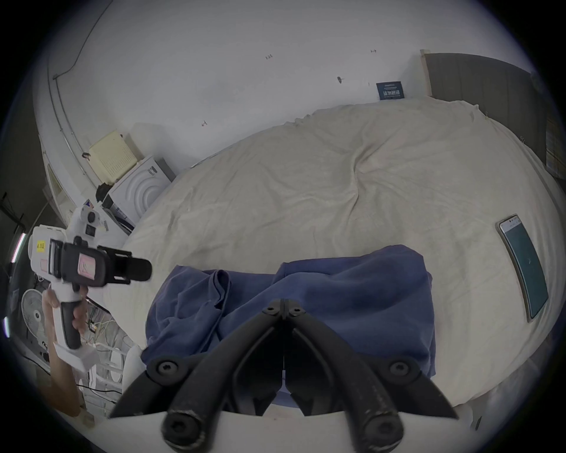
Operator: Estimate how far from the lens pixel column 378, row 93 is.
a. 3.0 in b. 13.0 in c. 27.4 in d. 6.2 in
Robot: c
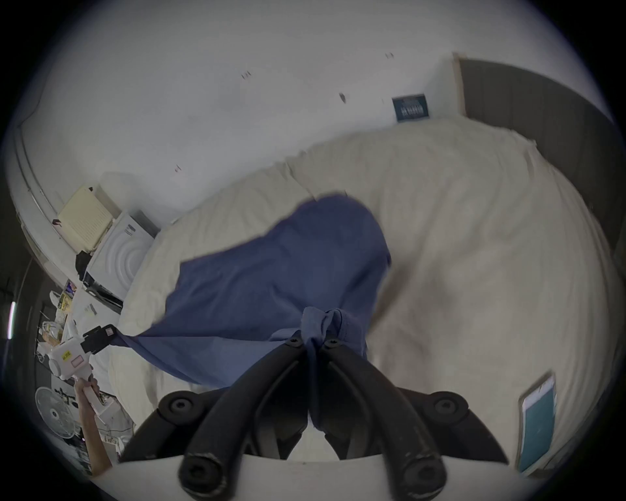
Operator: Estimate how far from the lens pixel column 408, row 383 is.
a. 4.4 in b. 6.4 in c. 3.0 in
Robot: b
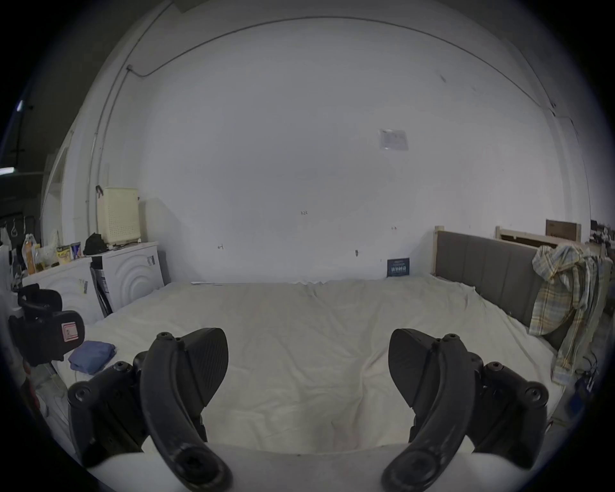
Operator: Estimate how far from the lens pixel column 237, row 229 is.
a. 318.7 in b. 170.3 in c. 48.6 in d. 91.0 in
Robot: c
